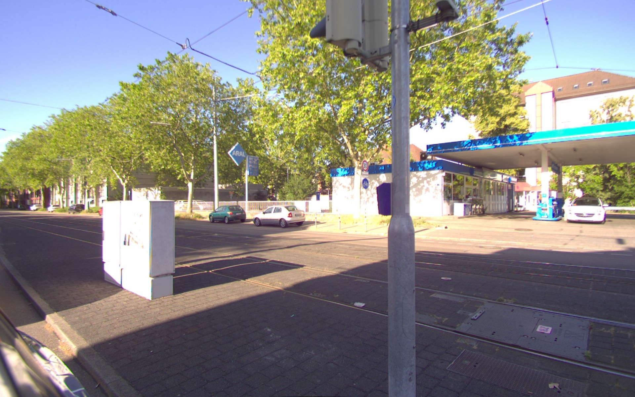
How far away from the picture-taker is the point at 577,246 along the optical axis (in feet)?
37.4

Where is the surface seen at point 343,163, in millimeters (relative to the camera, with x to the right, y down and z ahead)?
(5707, -6057, 60182)

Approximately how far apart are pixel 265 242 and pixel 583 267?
874cm

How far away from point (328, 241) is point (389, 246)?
2.40m

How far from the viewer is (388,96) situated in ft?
6.09

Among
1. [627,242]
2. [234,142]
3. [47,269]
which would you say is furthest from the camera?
[234,142]

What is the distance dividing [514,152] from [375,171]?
377 inches

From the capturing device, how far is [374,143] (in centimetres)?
2276

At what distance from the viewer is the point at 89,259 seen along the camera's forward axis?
27.3ft

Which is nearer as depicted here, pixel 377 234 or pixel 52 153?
pixel 377 234

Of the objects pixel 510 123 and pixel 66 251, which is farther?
pixel 510 123

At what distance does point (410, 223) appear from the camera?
18952mm

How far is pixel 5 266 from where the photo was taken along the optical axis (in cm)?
768

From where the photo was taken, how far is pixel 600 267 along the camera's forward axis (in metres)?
6.81

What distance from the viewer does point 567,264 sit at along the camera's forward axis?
7056mm

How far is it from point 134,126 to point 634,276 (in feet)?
120

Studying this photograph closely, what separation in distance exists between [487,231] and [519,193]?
1629 inches

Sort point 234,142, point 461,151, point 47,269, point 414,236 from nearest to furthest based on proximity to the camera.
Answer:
point 47,269
point 414,236
point 461,151
point 234,142

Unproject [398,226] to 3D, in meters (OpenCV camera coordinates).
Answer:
(4.92, 1.64, 18.99)

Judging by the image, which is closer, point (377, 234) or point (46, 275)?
point (46, 275)

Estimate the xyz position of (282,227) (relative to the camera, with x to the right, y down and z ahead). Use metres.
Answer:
(-1.93, 1.88, 21.30)

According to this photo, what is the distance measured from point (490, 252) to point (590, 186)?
136 ft

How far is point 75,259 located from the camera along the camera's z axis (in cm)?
836
